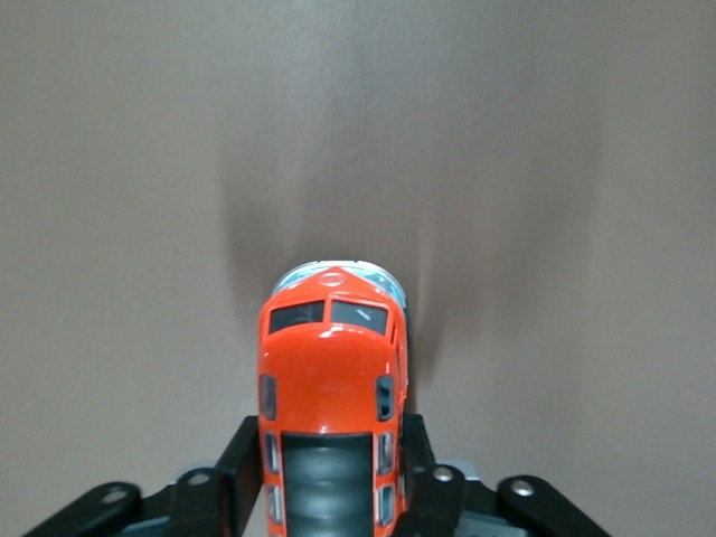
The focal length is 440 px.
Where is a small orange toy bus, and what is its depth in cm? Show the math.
Location: (333, 316)
Opposite edges: (260, 398), (404, 398)
Apparent size = 404 - 260 = 144 px
Actual size ≈ 4.5 cm
Distance from the camera = focal length × actual size / apparent size = 440 × 4.5 / 144 = 13.8 cm
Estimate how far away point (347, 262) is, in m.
0.158
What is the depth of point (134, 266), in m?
0.166
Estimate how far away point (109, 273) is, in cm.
16.7
